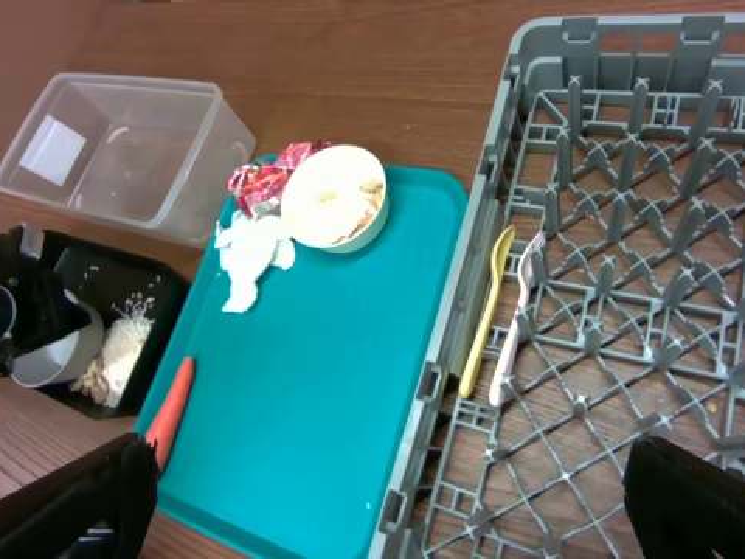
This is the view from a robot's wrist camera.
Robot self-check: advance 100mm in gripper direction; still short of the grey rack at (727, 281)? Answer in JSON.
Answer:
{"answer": true}
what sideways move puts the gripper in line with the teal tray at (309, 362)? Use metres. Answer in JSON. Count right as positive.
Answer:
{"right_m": -0.085}
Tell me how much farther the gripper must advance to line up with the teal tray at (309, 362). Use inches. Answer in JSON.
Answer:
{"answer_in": 14.3}
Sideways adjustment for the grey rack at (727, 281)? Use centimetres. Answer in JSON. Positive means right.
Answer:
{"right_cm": 27.7}
